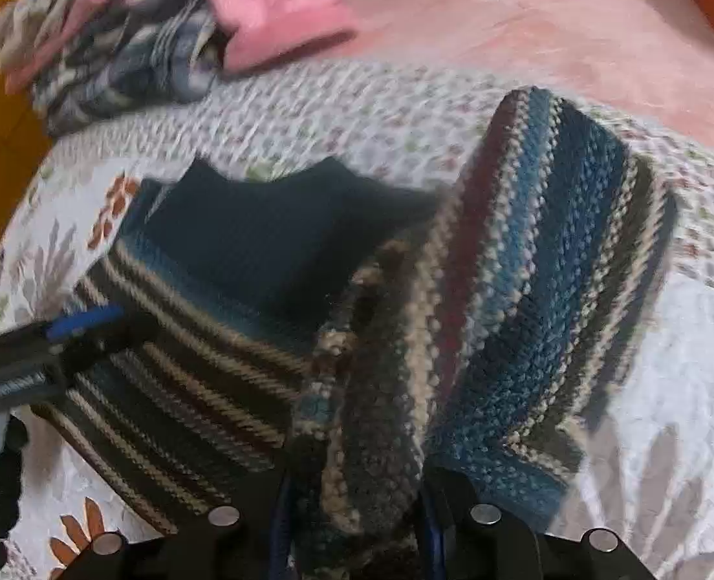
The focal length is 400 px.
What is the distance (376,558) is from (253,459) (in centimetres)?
14.6

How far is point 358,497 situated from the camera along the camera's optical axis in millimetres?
88

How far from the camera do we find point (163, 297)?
0.28 m

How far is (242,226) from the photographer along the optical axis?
28.5 centimetres

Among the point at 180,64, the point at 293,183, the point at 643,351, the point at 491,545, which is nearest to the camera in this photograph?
the point at 491,545

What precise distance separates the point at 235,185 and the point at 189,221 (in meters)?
0.05

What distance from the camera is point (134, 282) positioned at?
0.28m

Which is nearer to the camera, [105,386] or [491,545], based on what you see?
[491,545]

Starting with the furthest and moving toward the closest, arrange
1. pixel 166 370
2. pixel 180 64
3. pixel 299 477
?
pixel 180 64, pixel 166 370, pixel 299 477

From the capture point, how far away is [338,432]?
100 mm

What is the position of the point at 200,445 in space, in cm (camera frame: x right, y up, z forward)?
(-9.9, -9.6, 22.3)

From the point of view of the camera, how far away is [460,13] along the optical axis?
0.39 metres

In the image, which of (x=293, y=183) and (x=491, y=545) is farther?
(x=293, y=183)

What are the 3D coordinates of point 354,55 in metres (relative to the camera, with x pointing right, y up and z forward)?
(-0.001, 0.256, 0.379)

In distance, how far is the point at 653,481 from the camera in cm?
16.7

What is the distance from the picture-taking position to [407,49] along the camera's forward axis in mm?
366

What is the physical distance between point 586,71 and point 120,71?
52.1 cm

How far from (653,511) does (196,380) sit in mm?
303

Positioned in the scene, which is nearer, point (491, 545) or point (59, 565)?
point (491, 545)

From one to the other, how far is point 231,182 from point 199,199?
0.03 metres

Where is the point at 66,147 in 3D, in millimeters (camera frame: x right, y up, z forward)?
(-498, 267, 526)

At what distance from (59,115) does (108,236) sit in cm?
39.9

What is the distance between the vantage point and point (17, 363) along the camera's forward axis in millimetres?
121
